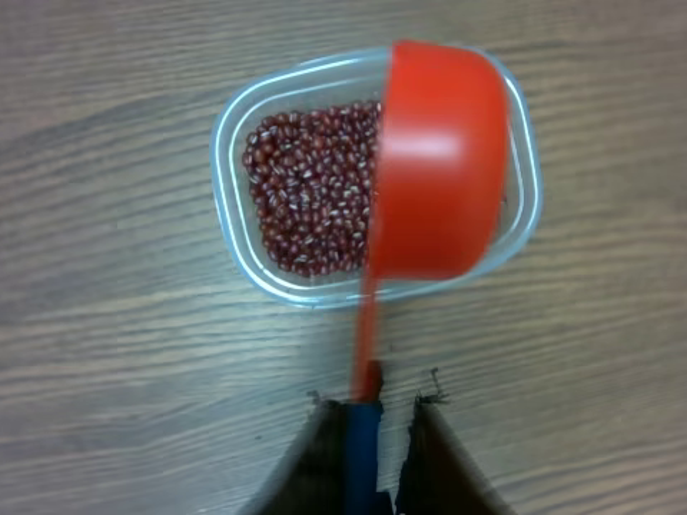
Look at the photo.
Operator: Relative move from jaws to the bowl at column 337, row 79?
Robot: left 27 mm, then up 55 mm, then forward 173 mm
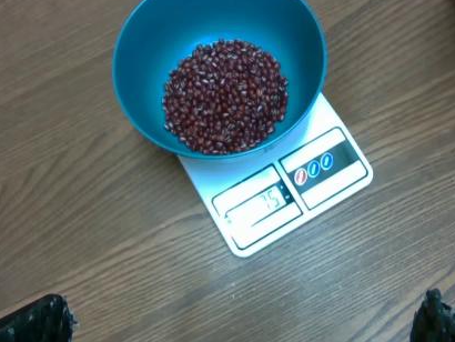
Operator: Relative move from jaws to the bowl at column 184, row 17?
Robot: left 56 mm, then up 69 mm, then forward 292 mm
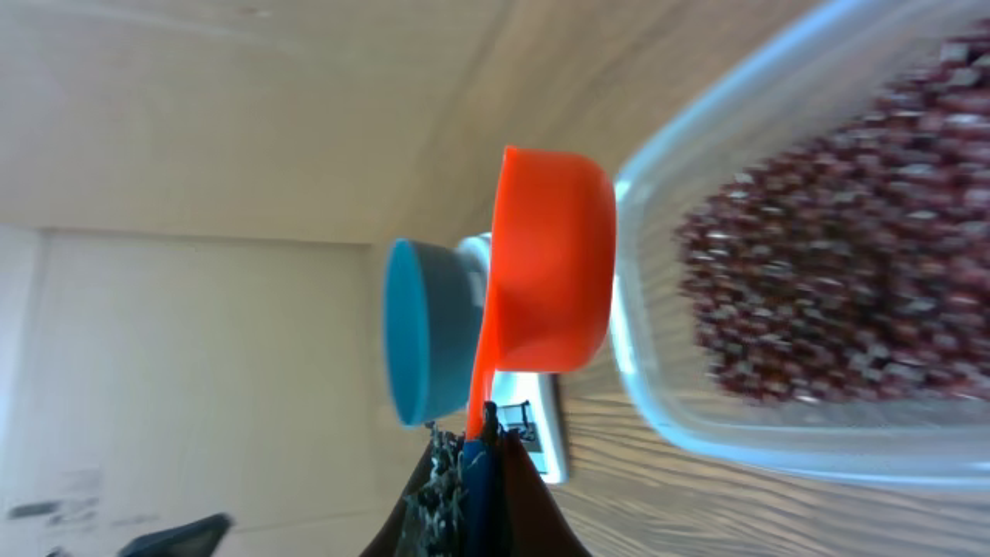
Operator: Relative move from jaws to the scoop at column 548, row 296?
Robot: right 13 mm, then up 19 mm, then forward 32 mm
